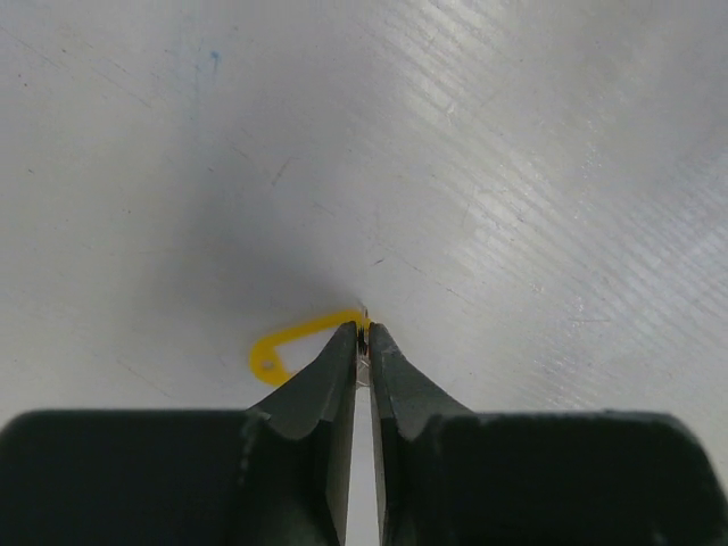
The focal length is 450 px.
**Question:** Distance, please: fingertips to the yellow tag. I need it in centimeters.
**Answer:** 4.3 centimeters

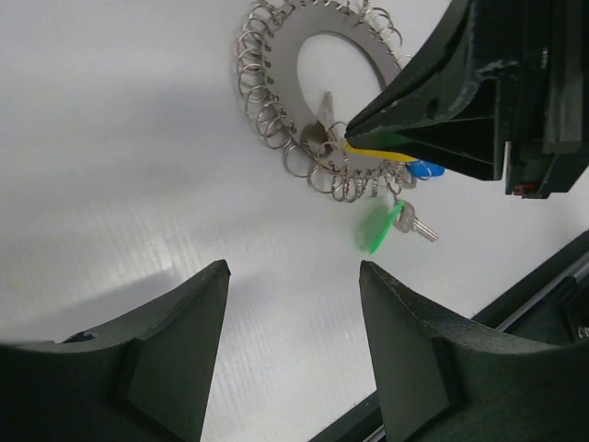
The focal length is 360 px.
**Question:** Distance, please: fingertips to the key @ (408, 223). I need it in centimeters.
**Answer:** 16.5 centimeters

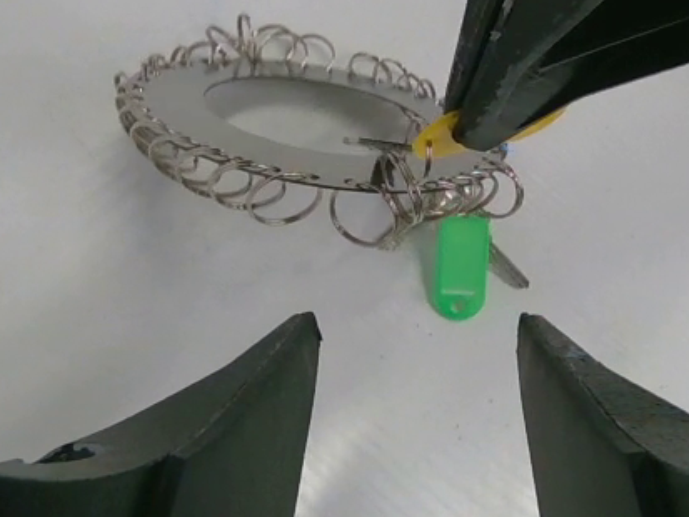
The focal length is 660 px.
**Question:** Distance, please: fingertips to the bare silver key. I need it in centimeters.
**Answer:** 15.3 centimeters

